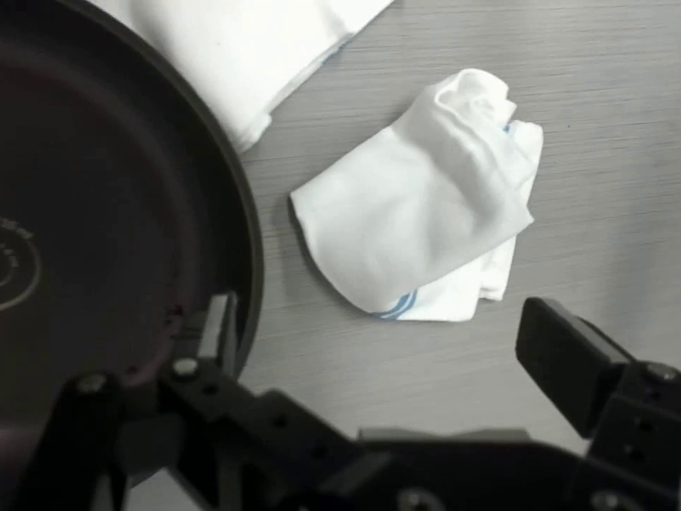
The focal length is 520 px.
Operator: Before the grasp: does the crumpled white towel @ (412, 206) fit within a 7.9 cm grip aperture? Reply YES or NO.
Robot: NO
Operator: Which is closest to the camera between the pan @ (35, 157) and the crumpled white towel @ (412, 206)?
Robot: The pan is in front.
